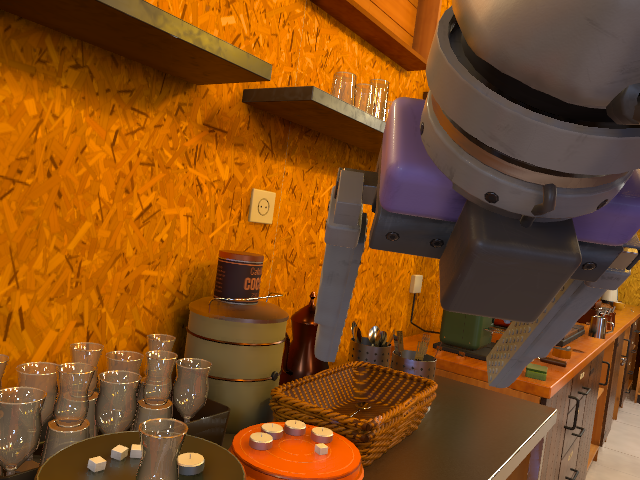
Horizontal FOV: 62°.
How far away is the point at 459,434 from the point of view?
4.210ft

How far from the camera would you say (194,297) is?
1.25 meters

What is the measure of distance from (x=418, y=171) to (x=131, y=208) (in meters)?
1.00

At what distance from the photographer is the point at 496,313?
171 mm

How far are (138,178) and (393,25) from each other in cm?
112.7

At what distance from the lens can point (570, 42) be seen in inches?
4.32

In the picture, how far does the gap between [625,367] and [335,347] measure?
5115 millimetres

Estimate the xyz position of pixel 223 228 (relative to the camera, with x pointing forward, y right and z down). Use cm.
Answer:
(129.5, -23.3, -2.8)

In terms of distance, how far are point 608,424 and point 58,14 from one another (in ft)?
13.53

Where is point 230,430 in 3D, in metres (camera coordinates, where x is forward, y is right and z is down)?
(1.102, -0.184, 0.391)

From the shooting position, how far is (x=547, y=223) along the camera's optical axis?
15.5 cm

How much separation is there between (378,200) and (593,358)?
2685mm

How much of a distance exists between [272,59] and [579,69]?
1332mm

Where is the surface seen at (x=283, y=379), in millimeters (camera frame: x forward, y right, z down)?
(1404, -95, 365)

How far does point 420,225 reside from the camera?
0.18 m

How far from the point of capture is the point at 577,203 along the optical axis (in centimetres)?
14.6

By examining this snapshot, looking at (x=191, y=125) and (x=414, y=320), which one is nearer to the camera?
(x=191, y=125)

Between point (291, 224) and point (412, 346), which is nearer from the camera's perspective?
point (291, 224)

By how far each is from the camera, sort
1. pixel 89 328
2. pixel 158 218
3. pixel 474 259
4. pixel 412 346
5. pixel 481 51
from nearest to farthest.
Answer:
pixel 481 51 < pixel 474 259 < pixel 89 328 < pixel 158 218 < pixel 412 346

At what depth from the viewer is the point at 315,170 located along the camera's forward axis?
1573 mm

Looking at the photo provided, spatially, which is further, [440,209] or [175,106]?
[175,106]

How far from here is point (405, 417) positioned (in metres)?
1.10

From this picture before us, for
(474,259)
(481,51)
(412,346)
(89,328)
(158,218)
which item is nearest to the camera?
(481,51)
